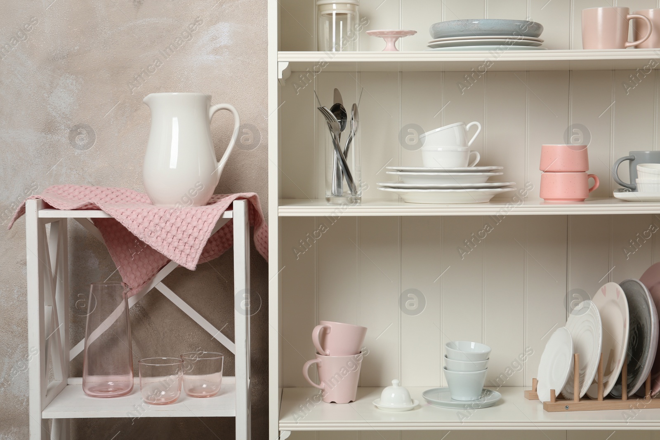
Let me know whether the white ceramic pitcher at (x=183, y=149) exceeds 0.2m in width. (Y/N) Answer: N
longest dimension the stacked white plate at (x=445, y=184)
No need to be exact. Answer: 0.3m
